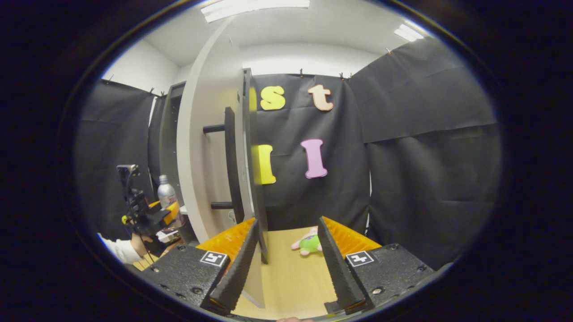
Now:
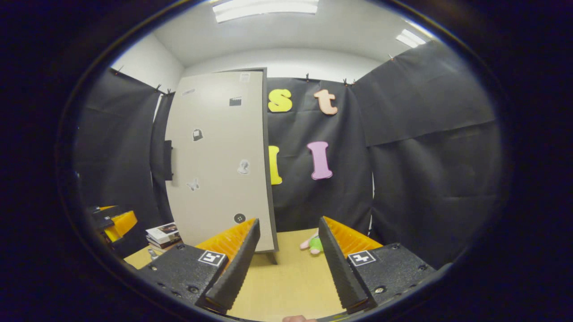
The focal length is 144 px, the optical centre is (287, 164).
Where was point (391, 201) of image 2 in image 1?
[388, 201]
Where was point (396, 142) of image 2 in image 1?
[395, 139]
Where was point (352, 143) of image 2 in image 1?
[348, 140]
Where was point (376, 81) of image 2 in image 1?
[374, 75]
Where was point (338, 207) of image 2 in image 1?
[333, 206]
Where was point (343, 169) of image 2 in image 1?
[339, 167]
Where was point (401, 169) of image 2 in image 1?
[400, 168]
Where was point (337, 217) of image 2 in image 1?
[334, 216]
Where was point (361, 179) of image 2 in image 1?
[357, 178]
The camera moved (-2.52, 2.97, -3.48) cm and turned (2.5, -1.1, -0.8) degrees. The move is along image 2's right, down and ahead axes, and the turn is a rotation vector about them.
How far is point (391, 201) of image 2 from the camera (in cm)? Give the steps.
Match in image 1: (388, 201)
Lens distortion: too large to triangulate
Estimated depth ≈ 68.4 cm
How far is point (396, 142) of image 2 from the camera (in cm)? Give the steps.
Match in image 1: (395, 139)
Lens distortion: too large to triangulate
Estimated depth ≈ 62.8 cm
